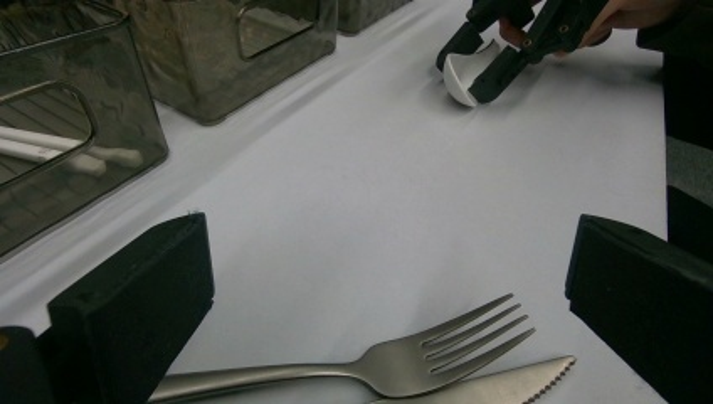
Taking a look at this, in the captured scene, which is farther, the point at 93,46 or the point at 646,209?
the point at 646,209

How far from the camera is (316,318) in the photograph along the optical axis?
0.505 ft

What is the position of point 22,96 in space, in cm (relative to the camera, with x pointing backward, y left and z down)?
(-13.9, 12.8, -4.0)

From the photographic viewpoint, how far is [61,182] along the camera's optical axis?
16.4cm

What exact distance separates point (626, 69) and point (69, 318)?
0.449m

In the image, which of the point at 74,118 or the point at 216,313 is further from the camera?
the point at 74,118

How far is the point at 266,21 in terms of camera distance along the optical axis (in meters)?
0.247

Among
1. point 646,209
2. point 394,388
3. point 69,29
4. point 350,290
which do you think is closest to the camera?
point 394,388

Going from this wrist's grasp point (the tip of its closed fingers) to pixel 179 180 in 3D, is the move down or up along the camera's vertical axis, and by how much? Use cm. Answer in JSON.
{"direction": "up", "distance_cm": 1.9}

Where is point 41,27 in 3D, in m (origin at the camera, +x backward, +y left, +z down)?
(-0.211, 0.183, -0.101)

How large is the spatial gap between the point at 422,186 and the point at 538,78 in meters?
0.191

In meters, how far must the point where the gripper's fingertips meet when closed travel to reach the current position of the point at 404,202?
0.093

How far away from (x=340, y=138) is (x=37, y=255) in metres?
0.166

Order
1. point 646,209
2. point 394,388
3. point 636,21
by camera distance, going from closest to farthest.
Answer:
point 394,388 → point 646,209 → point 636,21

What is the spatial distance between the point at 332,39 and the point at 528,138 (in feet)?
0.581

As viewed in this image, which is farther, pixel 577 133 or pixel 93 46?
pixel 577 133

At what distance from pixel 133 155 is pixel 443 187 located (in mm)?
171

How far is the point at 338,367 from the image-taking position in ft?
0.447

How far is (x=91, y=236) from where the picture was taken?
6.75 inches

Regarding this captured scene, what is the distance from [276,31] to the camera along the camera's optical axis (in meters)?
0.257

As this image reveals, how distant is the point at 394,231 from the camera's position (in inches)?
7.50

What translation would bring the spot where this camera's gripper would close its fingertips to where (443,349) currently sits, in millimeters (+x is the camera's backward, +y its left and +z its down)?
(-34, -25, 52)

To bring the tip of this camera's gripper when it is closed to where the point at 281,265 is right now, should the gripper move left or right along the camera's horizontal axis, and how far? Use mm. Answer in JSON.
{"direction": "left", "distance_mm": 45}

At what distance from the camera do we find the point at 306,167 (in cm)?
21.8

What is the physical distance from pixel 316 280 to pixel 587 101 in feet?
0.911

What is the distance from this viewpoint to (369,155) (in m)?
0.230

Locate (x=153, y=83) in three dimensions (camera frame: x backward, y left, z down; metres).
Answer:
(-0.235, 0.131, -0.077)
